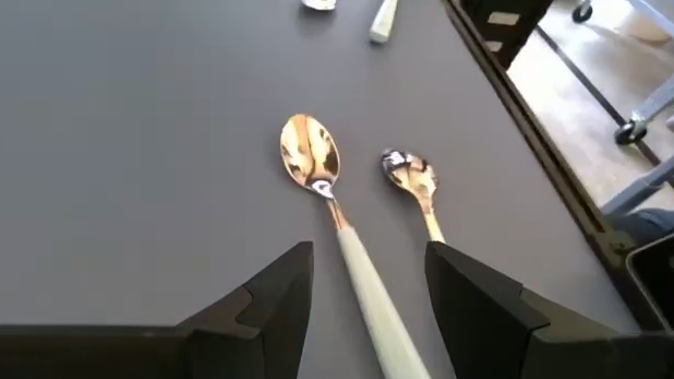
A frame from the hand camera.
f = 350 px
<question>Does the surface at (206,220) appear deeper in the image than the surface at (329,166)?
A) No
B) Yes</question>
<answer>A</answer>
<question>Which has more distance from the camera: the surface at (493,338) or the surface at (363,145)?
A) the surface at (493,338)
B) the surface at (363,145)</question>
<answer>B</answer>
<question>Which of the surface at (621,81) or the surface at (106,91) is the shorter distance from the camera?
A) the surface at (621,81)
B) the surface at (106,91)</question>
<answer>B</answer>
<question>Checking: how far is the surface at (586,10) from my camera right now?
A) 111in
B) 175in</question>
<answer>A</answer>
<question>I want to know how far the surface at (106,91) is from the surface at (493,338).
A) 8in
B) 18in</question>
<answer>A</answer>
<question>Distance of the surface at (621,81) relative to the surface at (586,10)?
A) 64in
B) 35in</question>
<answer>B</answer>
